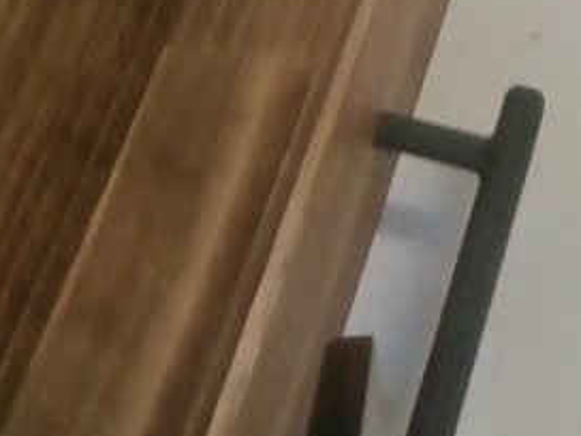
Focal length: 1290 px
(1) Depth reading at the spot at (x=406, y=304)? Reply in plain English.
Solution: The camera is separated from the spot at (x=406, y=304) by 19.8 inches.
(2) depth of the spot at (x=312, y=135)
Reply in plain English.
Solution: In this image, the depth of the spot at (x=312, y=135) is roughly 15.4 inches.
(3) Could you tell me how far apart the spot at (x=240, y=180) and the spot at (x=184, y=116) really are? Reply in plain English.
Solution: A straight line from the spot at (x=240, y=180) to the spot at (x=184, y=116) would be 1.1 inches long.
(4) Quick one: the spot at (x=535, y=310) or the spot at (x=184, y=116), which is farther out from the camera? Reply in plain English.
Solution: Of the spot at (x=184, y=116) and the spot at (x=535, y=310), the more remote from the camera is the spot at (x=535, y=310).
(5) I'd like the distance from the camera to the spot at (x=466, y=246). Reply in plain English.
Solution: The spot at (x=466, y=246) lies at roughly 17.5 inches from the camera.
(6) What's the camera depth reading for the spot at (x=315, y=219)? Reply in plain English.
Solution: The distance from the camera to the spot at (x=315, y=219) is 16.1 inches.
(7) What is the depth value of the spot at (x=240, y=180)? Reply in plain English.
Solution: Judging by eye, the spot at (x=240, y=180) is 15.1 inches from the camera.
